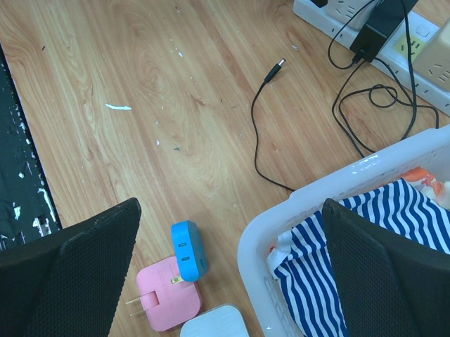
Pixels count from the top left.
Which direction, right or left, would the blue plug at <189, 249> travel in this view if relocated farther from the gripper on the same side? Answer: left
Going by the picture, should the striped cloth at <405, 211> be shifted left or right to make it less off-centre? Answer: left
